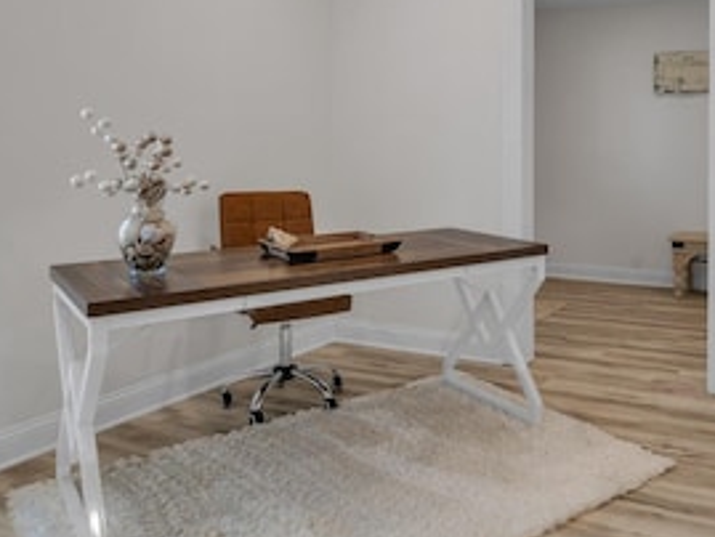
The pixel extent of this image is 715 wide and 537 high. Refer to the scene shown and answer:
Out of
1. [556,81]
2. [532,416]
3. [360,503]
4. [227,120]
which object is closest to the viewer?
[360,503]

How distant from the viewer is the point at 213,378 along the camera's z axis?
151 inches

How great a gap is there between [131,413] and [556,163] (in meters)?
4.26

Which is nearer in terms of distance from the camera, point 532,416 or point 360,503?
point 360,503

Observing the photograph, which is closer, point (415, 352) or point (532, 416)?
point (532, 416)

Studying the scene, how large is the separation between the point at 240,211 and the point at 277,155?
1.85ft

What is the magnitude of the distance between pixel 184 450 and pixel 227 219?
1046mm

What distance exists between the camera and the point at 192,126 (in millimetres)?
3559

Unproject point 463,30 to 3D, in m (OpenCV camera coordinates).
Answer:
(0.58, -1.30, 3.74)

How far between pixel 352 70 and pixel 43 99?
5.64ft

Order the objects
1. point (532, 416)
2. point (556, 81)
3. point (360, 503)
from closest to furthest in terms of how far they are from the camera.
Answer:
point (360, 503)
point (532, 416)
point (556, 81)

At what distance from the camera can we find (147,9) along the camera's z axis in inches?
130

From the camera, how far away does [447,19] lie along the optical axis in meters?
3.78

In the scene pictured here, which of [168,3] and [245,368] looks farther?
[245,368]

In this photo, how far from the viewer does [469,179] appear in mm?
3869

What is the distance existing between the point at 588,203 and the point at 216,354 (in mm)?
3736

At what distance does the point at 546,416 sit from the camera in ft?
10.0

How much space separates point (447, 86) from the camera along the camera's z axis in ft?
12.6

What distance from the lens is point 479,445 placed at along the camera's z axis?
2.83m

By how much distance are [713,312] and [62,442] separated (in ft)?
8.53

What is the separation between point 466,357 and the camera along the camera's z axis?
13.2 feet

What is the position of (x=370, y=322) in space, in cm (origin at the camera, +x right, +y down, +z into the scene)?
(12, 29, 436)

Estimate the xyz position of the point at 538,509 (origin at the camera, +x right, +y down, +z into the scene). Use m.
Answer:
(0.58, 0.74, 2.32)
